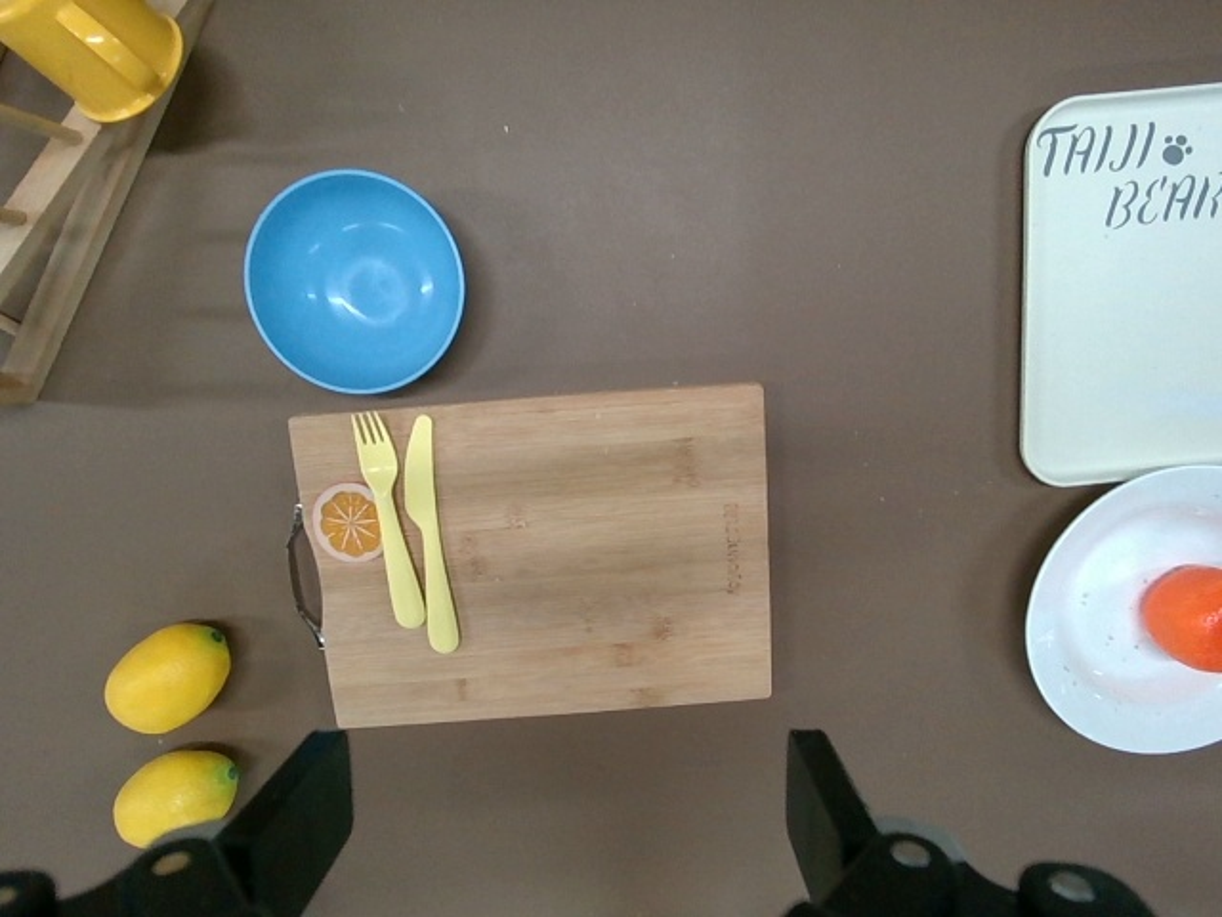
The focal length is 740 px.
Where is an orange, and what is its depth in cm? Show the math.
Position in the image: (1188, 616)
Edges: (1179, 568), (1179, 661)
Size in pixels = 661 - 568 = 93 px
True size ≈ 6.8 cm
Depth = focal length · true size / size in pixels = 740 · 6.8 / 93 = 54.1 cm
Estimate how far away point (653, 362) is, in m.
0.520
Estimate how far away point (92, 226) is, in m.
0.473
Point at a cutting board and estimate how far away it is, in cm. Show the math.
Position in the image: (537, 554)
Edges: (319, 571), (766, 540)
Size in pixels = √((766 - 319)² + (571 - 540)²) = 448 px
True size ≈ 32.1 cm
Depth = focal length · true size / size in pixels = 740 · 32.1 / 448 = 53.0 cm
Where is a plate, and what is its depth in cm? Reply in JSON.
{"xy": [1108, 652], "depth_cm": 56.9}
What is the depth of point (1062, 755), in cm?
58.9
